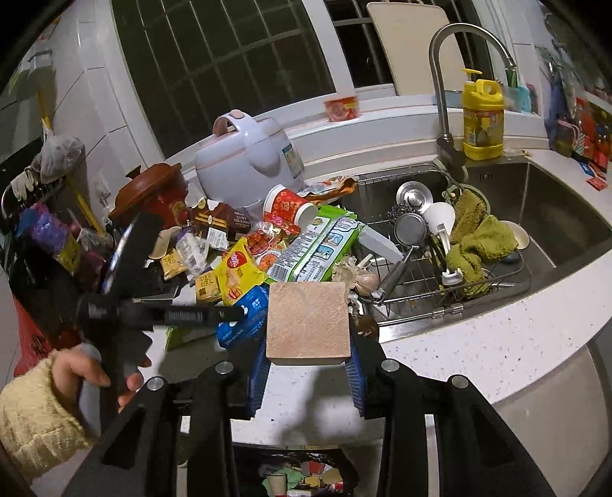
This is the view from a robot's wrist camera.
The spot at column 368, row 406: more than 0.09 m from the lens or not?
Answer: No
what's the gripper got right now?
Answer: It has a tan, square-faced block between its two black jaws.
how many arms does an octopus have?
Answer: Eight arms
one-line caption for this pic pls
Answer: A gripper's view of a messy kitchen counter piled with food packaging beside a sink.
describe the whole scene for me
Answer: This is a cluttered kitchen counter under a barred window, with a pile of snack packets and wrappers next to a rice cooker and a brown pot. On the right is a metal sink with a dish rack, a green cloth and a yellow pump bottle behind it. A black two-jaw gripper reaches in from the bottom, and a hand in a cream sleeve is at the left.
